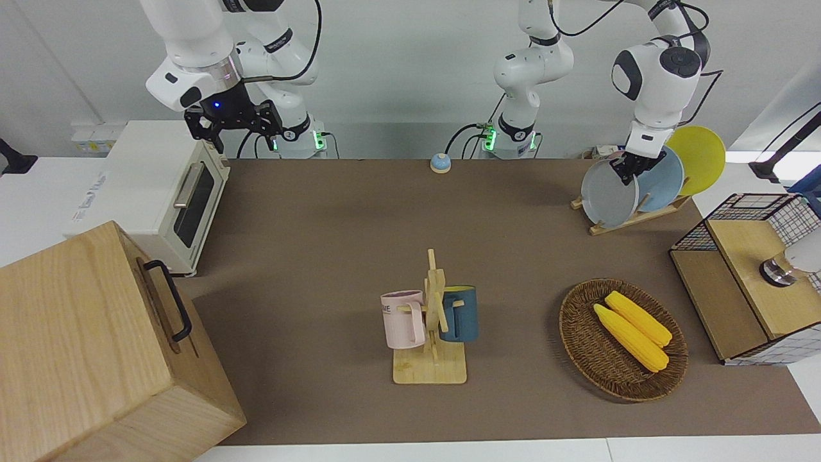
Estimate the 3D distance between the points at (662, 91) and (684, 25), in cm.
18.5
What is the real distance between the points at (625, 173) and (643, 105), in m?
0.218
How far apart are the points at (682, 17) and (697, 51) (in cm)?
8.5
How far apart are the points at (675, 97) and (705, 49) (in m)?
0.146
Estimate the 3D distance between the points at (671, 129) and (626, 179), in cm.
20.3
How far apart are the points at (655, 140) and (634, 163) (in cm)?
12.4
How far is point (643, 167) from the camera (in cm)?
94.8
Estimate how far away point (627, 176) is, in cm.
97.5
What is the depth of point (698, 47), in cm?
78.2
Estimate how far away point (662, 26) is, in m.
0.837
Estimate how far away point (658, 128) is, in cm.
80.7
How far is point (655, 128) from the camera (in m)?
0.810
